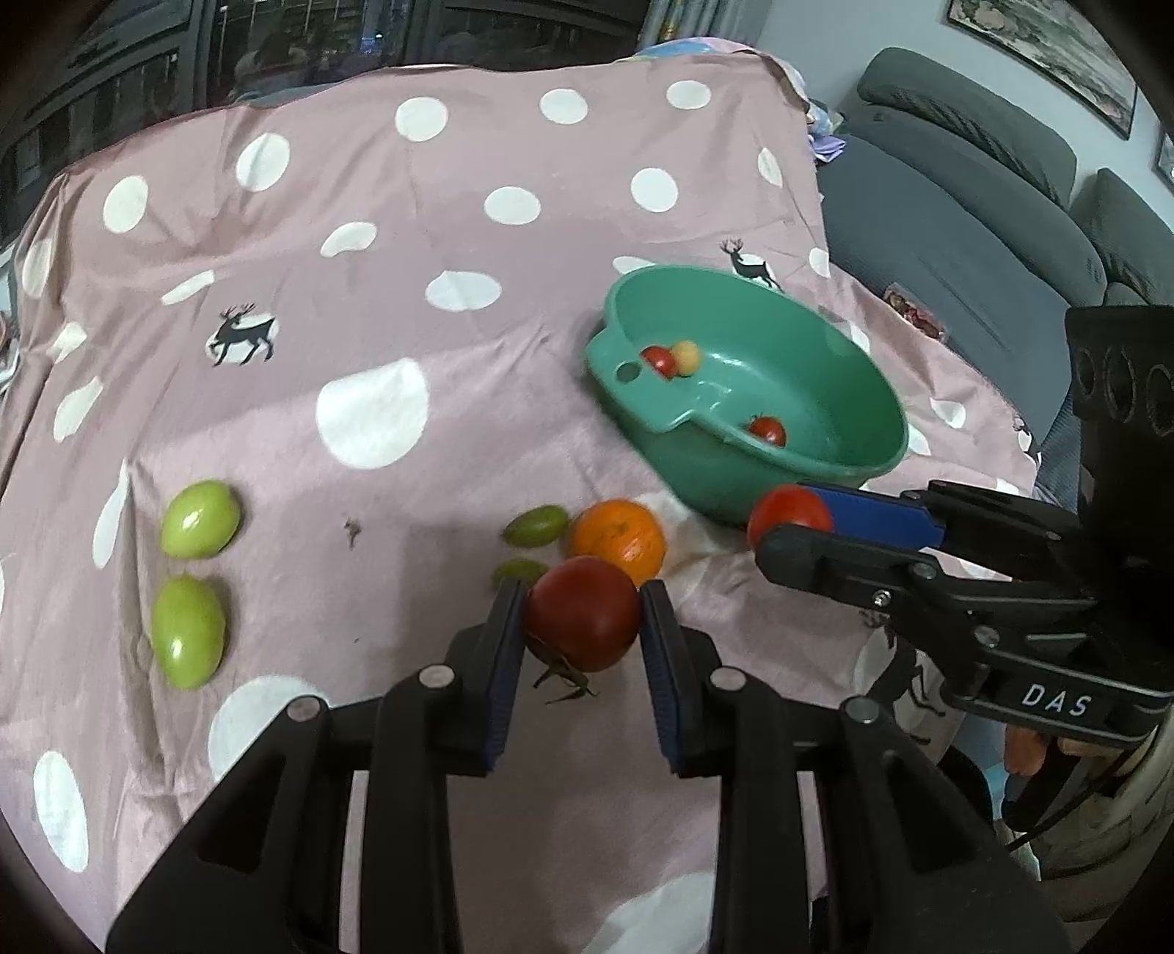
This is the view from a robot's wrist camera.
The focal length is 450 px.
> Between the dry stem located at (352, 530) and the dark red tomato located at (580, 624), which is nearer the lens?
The dark red tomato
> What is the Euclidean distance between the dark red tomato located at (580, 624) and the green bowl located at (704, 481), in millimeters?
137 millimeters
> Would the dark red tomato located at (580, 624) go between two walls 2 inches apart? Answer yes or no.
Yes
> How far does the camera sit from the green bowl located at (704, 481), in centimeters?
22.1 centimeters
